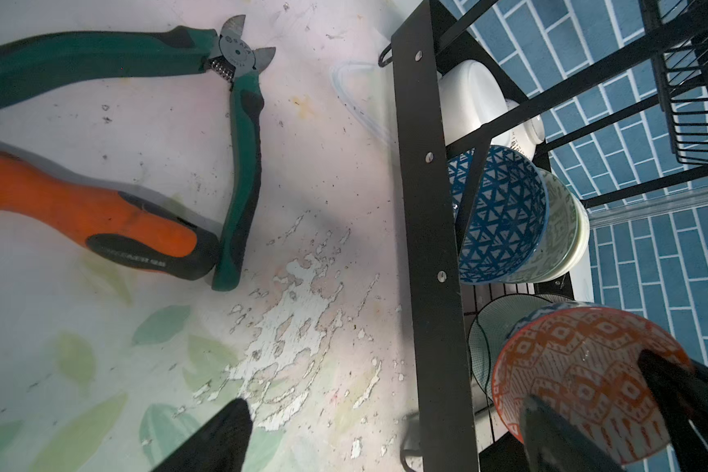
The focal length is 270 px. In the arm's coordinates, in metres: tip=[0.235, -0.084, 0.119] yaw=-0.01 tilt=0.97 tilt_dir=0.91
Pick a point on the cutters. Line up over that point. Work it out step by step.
Cutters: pixel (242, 151)
Spot straight below the gripper: (260, 370)
Gap right in the picture ≈ -0.030 m
Gap up in the picture ≈ 0.125 m
Picture right, in the arm's axes = (cos(yaw), sin(yaw)) = (cos(-0.01), sin(-0.01)) = (1.000, -0.010)
Picture up, in the arm's axes = (-sin(yaw), cos(yaw)) = (0.010, 1.000)
Move = gap right * picture right + gap up * picture up = -0.030 * (1.000, -0.010) + 0.125 * (0.010, 1.000) = (-0.029, 0.125) m
Goal = tip + move = (0.235, -0.084) + (-0.029, 0.125) = (0.206, 0.041) m
Distance to move = sqrt((-0.029)^2 + 0.125^2) = 0.128 m
Already lined up (within 0.02 m)? 0.128 >= 0.02, so no
